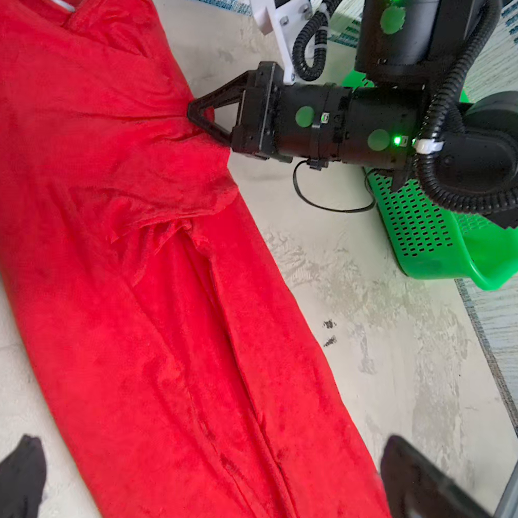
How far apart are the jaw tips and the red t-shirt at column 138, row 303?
approximately 18.3 centimetres
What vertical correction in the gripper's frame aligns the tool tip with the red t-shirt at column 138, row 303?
down: 6.4 centimetres
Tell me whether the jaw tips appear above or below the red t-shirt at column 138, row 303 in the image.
below
